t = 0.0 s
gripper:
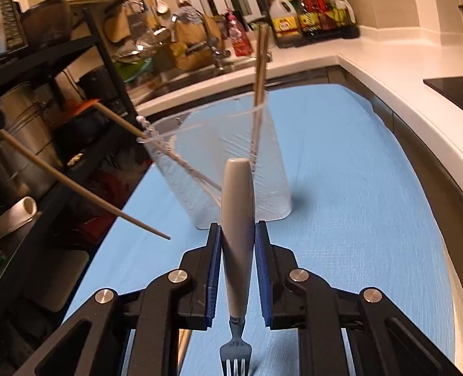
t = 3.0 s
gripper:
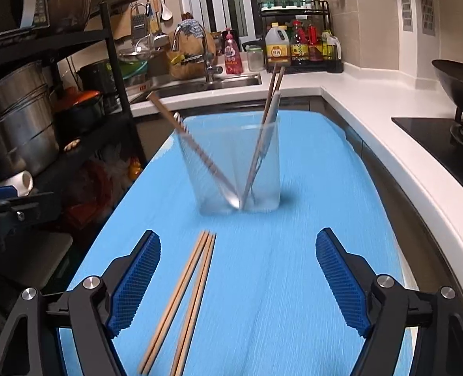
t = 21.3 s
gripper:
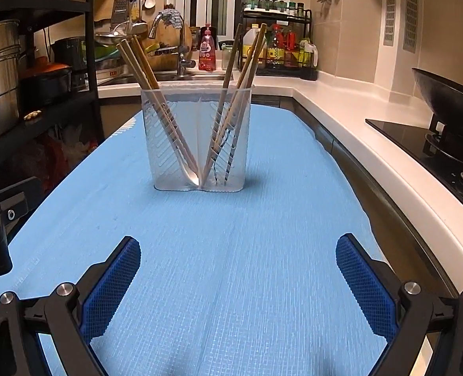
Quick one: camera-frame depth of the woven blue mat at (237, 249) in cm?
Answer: approx. 27 cm
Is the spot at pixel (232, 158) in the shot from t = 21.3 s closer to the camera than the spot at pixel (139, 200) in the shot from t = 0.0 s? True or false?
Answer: true
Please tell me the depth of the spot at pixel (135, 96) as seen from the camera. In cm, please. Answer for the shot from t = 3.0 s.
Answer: approx. 123 cm
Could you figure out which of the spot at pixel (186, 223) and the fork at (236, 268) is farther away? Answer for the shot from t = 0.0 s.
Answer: the spot at pixel (186, 223)
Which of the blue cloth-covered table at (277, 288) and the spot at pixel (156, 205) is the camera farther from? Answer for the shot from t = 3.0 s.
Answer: the spot at pixel (156, 205)
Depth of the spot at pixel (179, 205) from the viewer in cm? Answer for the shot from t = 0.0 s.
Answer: approx. 41 cm
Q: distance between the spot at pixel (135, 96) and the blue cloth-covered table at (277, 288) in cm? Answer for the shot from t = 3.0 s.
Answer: approx. 130 cm
